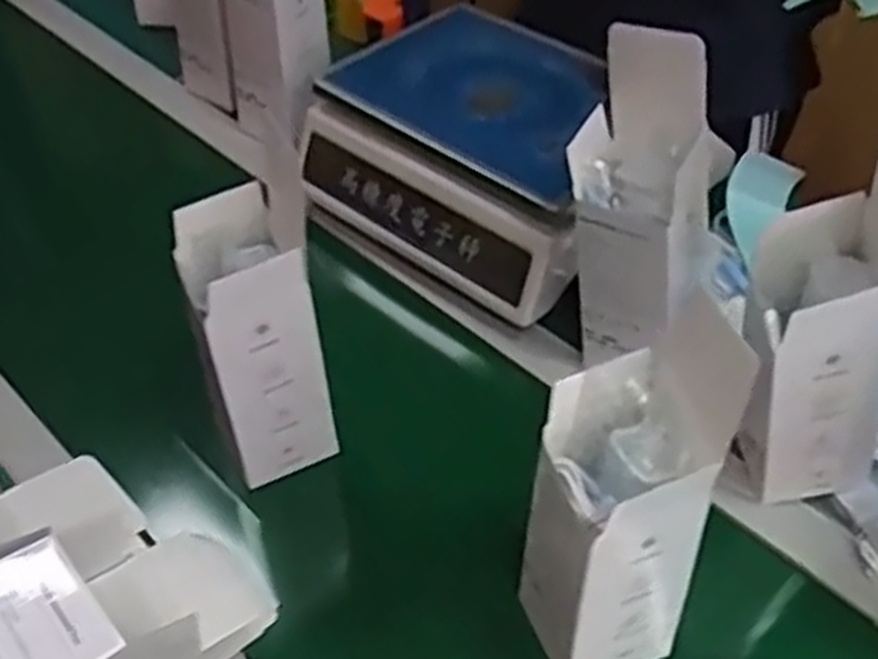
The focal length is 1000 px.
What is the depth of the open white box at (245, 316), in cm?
67.8
